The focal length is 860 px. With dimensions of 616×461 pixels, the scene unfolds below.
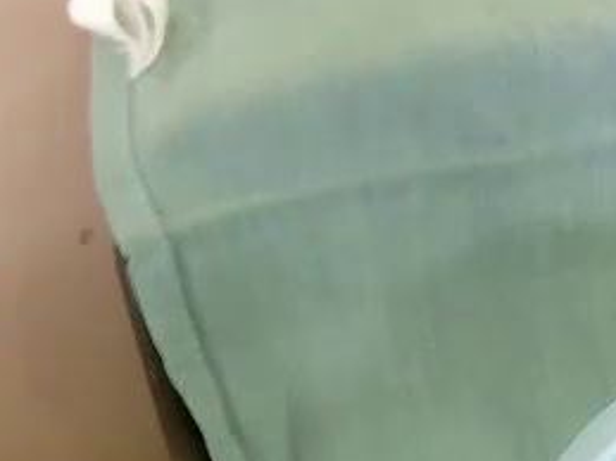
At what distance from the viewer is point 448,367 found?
0.209 meters

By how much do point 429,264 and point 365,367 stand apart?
0.097 ft

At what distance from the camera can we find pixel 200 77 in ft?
0.638

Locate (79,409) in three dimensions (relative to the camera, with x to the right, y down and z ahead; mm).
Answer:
(-60, 45, 217)

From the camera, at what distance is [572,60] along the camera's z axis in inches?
8.01

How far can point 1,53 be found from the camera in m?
0.202

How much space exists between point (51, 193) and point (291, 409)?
0.262 feet

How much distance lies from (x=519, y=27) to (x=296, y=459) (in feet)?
0.392

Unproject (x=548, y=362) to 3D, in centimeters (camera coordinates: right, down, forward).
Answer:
(6.1, 3.3, 21.1)

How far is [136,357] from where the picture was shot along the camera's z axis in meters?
0.215

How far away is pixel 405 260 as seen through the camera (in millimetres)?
208

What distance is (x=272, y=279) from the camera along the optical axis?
0.204 m

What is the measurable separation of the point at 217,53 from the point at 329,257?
0.055 metres

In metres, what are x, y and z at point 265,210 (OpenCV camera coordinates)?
(-0.010, -0.005, 0.200)

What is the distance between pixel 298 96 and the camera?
0.193 metres

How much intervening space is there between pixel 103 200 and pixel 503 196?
3.79 inches

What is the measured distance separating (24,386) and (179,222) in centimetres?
6.3

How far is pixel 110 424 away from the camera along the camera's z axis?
21.8 centimetres
